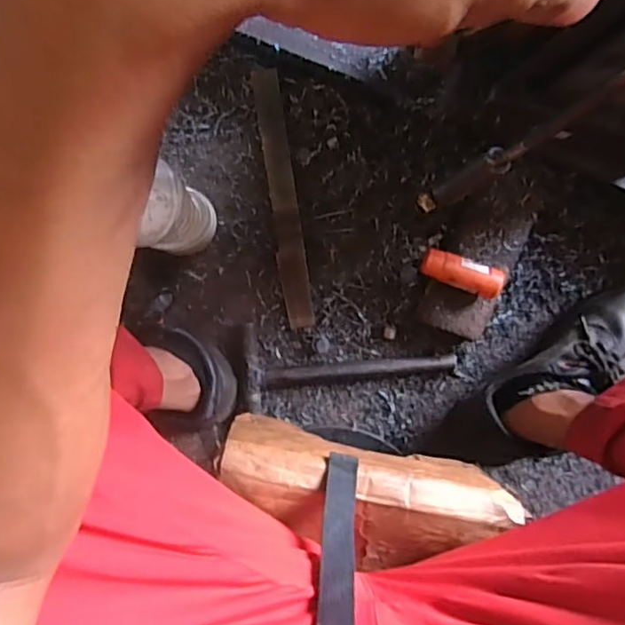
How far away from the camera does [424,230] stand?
0.720 meters

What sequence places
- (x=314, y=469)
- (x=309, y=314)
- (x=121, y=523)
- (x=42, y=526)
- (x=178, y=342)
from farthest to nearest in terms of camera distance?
(x=309, y=314)
(x=178, y=342)
(x=314, y=469)
(x=121, y=523)
(x=42, y=526)

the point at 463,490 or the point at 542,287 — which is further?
the point at 542,287

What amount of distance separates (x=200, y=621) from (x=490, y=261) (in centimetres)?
49.4

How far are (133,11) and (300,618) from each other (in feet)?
1.349

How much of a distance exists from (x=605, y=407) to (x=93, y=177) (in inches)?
22.63

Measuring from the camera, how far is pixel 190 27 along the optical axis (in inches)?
2.98

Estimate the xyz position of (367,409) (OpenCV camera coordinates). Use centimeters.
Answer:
(6.8, 12.0, 75.1)

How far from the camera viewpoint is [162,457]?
1.384ft

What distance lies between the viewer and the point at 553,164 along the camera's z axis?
0.674 m

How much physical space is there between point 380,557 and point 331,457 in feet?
0.325

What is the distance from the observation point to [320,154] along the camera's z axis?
27.78 inches

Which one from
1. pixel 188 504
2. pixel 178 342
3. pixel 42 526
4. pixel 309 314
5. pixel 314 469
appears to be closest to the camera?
pixel 42 526

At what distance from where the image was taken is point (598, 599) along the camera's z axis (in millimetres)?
389

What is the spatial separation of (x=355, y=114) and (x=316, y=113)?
0.048m

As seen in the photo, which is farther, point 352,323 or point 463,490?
point 352,323

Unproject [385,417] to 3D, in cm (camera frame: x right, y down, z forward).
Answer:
(9.0, 13.0, 75.3)

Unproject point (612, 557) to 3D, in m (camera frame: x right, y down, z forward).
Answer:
(0.192, 0.157, 0.402)

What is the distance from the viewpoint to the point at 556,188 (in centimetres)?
69.1

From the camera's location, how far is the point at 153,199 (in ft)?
1.467

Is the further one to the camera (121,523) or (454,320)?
(454,320)

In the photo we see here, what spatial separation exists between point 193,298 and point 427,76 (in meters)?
0.378

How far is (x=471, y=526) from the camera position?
1.676 ft
